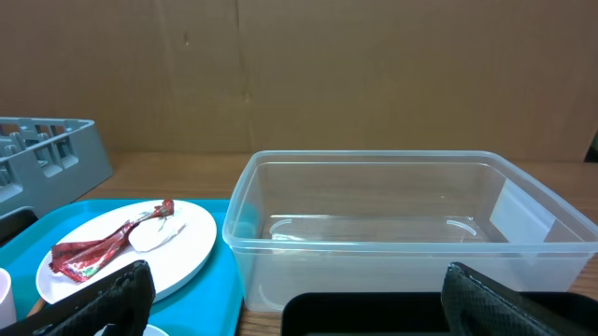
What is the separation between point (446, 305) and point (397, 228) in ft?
1.084

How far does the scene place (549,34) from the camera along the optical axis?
1.633ft

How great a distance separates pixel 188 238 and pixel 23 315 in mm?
165

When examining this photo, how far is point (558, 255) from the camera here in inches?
9.09

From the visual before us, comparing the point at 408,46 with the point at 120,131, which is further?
the point at 120,131

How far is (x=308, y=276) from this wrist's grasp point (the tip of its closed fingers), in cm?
17.2

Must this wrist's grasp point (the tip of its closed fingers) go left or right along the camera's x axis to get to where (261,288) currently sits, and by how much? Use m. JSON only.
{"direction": "left", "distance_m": 0.031}

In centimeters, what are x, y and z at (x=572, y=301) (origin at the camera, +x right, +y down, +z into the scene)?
(22.8, 11.2, 24.9)

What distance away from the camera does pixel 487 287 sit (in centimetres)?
7.4

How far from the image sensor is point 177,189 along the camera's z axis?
0.513 metres

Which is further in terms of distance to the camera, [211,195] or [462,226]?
[211,195]

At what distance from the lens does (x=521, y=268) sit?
9.51 inches

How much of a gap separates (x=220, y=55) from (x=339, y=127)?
10.32 inches

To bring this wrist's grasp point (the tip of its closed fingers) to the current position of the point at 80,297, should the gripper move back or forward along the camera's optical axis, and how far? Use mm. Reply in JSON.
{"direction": "back", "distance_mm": 27}

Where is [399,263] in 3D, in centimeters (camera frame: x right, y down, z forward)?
(8.3, 7.8, 24.2)

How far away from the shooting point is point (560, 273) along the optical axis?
24.5 centimetres

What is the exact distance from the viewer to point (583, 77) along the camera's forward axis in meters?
0.523

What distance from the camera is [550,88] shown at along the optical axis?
1.754ft

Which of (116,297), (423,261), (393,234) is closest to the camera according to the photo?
(116,297)

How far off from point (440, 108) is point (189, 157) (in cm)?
50.8

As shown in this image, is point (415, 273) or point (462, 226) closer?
point (415, 273)

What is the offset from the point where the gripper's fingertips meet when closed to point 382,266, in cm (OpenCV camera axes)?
(7.0, 4.6, 15.1)

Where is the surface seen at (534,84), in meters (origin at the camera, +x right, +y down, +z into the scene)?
(0.425, -0.147, 0.534)

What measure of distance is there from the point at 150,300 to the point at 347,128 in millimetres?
541

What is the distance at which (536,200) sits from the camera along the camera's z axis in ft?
1.022

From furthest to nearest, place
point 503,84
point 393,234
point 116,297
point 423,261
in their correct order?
point 503,84 → point 393,234 → point 423,261 → point 116,297

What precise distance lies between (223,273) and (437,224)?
0.942 feet
